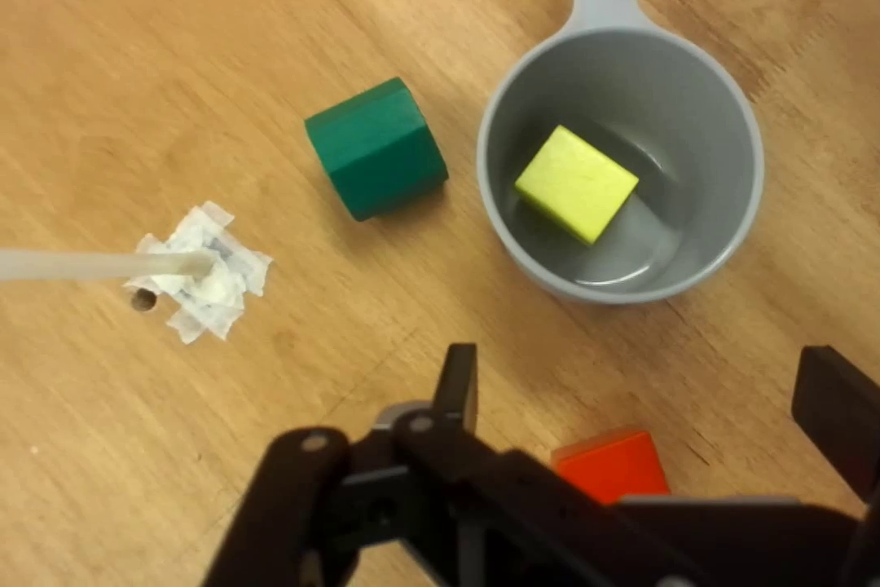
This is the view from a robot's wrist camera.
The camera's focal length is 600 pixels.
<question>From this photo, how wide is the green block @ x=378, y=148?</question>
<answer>1.4 inches</answer>
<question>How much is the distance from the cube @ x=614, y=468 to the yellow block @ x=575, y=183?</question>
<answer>3.7 inches</answer>
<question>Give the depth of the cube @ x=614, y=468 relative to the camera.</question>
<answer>7.5 inches</answer>
